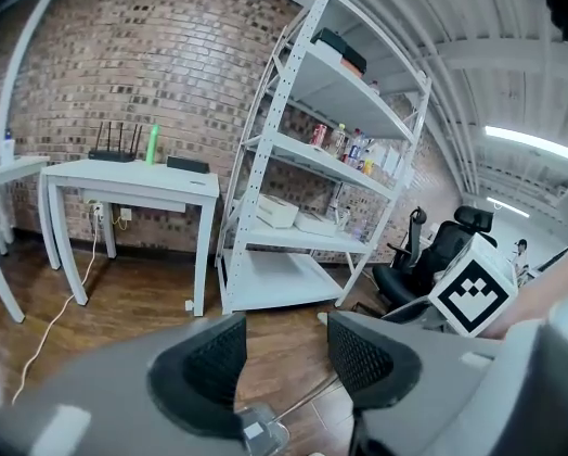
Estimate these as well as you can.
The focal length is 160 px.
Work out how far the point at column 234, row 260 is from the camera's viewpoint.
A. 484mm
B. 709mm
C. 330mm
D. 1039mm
B

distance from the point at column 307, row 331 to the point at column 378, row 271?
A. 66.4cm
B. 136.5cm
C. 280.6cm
A

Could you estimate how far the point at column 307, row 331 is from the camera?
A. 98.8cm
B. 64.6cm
A

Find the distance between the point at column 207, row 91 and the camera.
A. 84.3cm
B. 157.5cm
A

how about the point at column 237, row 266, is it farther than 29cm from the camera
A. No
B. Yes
B

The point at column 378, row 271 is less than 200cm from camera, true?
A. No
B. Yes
B

